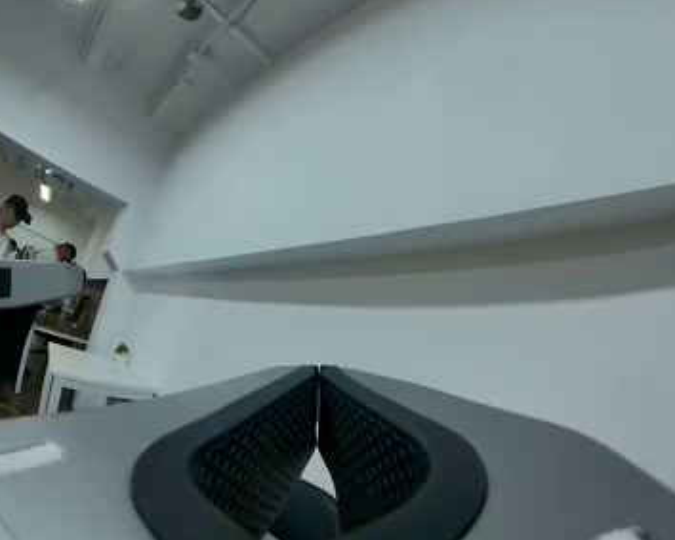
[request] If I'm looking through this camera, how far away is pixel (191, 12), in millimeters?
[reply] 1175 millimeters
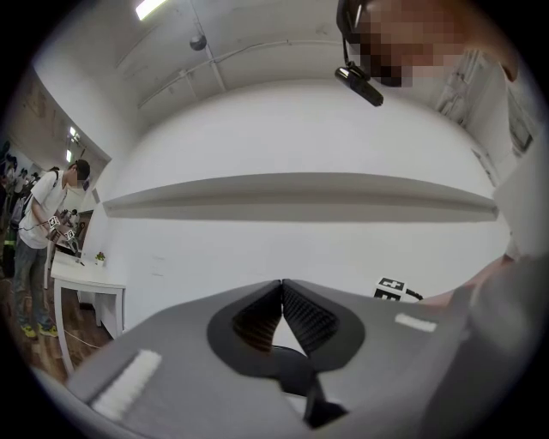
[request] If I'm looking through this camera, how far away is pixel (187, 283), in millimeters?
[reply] 538 millimeters
